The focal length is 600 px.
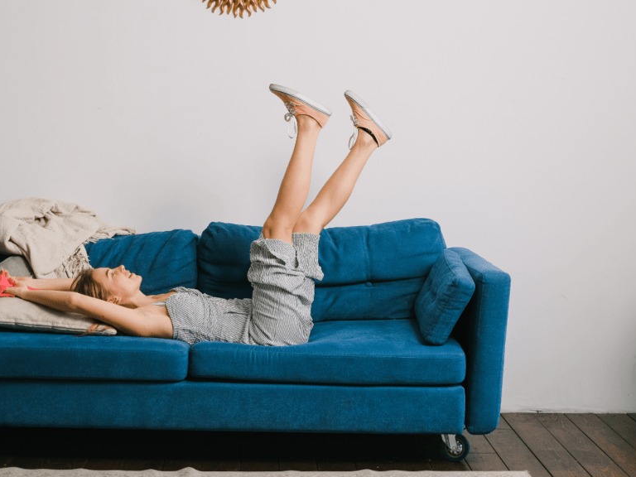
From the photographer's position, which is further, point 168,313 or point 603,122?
point 603,122

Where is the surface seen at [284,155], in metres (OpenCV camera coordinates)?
(-0.16, -0.39, 2.77)

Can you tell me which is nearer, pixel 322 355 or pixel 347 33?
pixel 322 355

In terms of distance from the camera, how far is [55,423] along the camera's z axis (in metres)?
1.94

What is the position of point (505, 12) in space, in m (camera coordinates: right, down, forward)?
(0.85, -1.03, 2.77)

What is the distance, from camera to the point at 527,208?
9.31ft

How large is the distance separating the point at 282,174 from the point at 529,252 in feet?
3.96

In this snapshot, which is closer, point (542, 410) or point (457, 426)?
point (457, 426)

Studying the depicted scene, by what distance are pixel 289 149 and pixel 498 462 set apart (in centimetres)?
156

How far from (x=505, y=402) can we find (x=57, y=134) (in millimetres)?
2423

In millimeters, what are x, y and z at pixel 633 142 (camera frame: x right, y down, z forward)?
(1435, -441, 2828)

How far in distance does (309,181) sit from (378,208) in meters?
0.62

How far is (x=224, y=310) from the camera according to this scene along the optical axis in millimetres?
2244

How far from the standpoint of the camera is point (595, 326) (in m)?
2.89

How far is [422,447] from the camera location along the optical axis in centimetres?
229

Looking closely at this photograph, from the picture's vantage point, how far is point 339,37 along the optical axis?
274 centimetres

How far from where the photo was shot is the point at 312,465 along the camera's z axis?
6.80 feet

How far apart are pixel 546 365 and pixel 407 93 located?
1.43 meters

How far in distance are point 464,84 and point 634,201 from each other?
951 mm

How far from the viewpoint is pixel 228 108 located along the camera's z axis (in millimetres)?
2736

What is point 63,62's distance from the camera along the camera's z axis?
2642 mm
